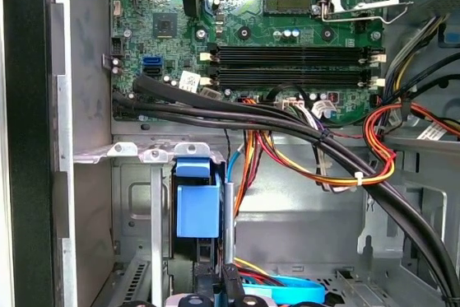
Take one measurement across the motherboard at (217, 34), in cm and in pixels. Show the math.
Actual size ≈ 24.4 cm
Opposite edges: (112, 34), (382, 34)
Size in the image = 382 - 112 = 270 px
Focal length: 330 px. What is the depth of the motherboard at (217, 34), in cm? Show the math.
Depth = focal length · actual size / size in the image = 330 · 24.4 / 270 = 29.8 cm
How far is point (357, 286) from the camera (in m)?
0.301
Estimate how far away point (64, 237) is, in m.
0.154
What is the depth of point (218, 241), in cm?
17.1
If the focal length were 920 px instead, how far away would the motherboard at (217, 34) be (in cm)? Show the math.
Depth = focal length · actual size / size in the image = 920 · 24.4 / 270 = 83.1 cm
